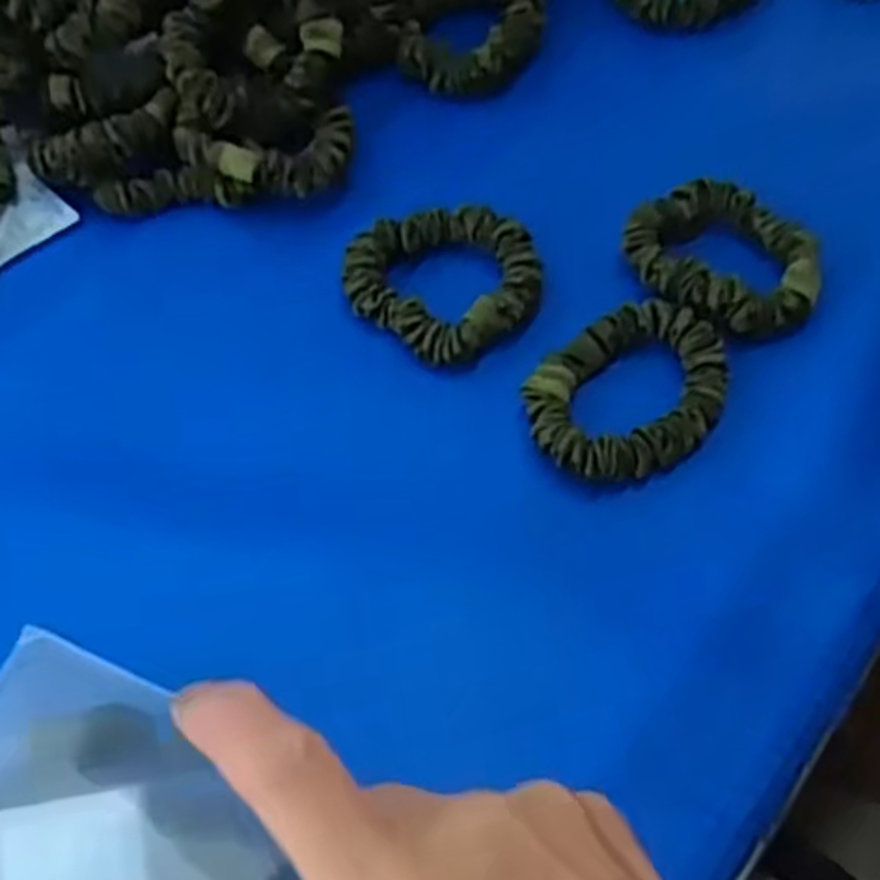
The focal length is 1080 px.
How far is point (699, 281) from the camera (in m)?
0.38
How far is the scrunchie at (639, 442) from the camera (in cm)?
36.5
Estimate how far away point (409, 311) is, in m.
0.38
